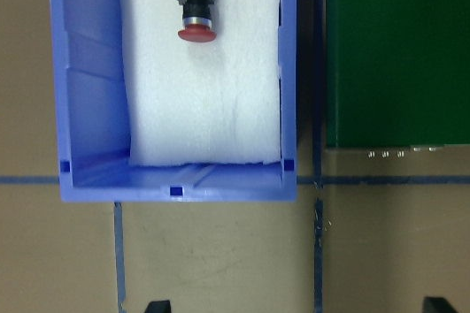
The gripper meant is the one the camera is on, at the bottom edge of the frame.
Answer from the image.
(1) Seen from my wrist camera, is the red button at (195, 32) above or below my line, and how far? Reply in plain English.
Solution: 6.2 inches up in the tool frame.
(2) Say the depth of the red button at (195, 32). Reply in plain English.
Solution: 16.0 inches, roughly.
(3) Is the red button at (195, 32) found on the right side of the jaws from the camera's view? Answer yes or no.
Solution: No
